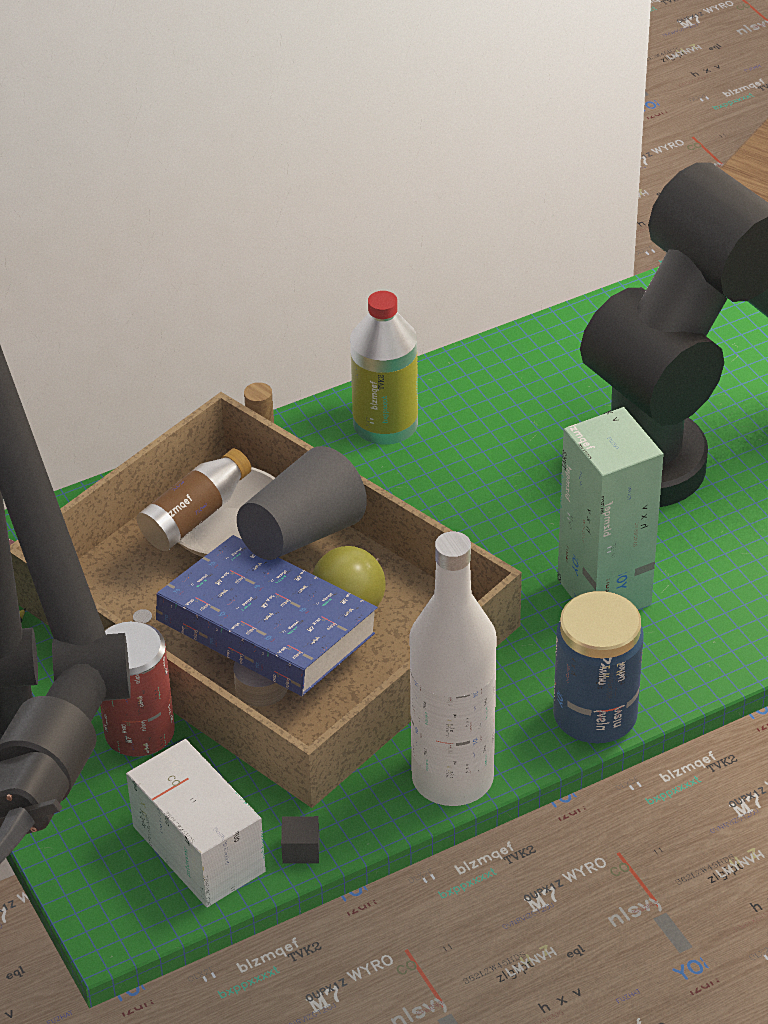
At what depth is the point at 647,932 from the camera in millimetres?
3398

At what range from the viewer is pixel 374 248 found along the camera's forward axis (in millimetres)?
3079

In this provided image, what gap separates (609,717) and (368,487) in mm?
356

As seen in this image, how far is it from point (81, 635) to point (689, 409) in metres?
0.79

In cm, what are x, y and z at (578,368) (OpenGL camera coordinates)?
(21.0, 15.5, -278.9)

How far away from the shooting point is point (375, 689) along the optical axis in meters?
2.36

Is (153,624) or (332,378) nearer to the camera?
(153,624)

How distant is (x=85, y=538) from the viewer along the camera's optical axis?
2584 millimetres

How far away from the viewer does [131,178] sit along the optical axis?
9.285 feet

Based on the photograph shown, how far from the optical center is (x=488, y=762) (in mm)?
2344

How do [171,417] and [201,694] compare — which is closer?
[201,694]

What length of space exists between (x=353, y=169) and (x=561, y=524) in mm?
661

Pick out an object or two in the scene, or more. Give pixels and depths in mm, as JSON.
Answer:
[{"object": "cup", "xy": [303, 504], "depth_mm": 2482}, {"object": "bottle", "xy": [384, 373], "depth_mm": 2639}]

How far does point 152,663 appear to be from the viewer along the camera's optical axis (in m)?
2.33

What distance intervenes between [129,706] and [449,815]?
308 mm

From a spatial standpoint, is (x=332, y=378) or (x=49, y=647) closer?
(x=49, y=647)

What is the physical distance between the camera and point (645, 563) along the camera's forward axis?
97.98 inches

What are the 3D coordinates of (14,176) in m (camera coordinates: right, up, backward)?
(-0.393, 0.357, -2.750)
